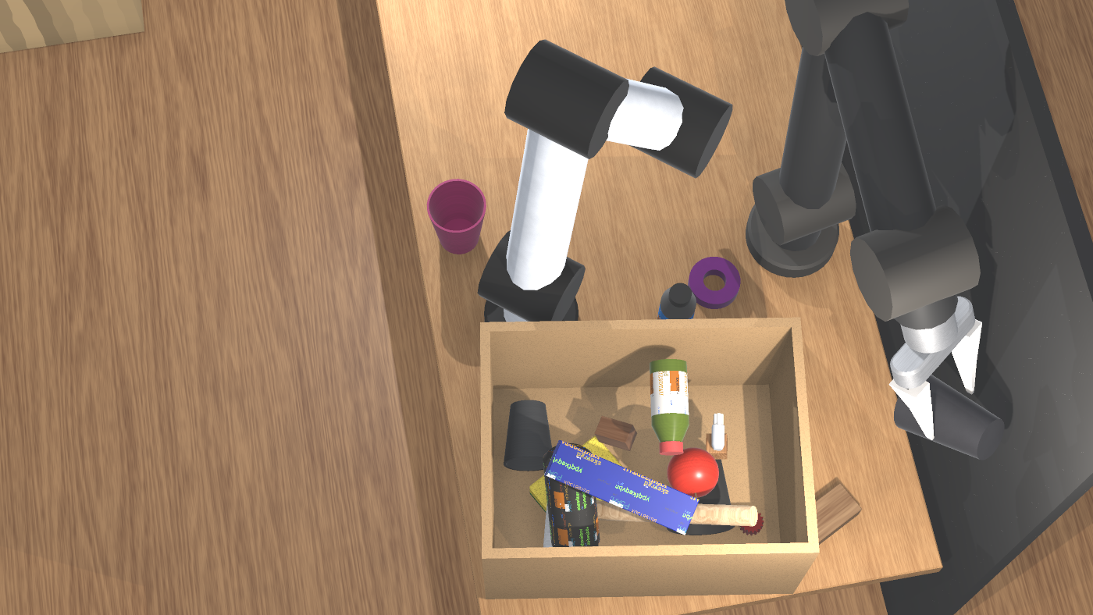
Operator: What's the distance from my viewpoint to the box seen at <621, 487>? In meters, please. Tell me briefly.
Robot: Somewhere near 2.11 m.
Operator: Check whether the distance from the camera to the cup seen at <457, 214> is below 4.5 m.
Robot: Yes
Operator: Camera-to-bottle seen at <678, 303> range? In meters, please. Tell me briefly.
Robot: About 2.31 m from the camera.
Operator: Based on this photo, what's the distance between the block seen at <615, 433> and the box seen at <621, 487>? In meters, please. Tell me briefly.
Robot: Around 0.18 m, point to point.
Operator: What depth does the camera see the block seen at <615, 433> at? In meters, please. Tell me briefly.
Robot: Around 2.29 m.
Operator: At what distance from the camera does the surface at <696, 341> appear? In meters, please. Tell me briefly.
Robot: Somewhere near 2.22 m.
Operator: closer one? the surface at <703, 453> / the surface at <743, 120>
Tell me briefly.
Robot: The surface at <703, 453>, it seems.
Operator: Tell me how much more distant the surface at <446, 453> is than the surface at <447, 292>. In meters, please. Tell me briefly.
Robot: 0.58 m behind.
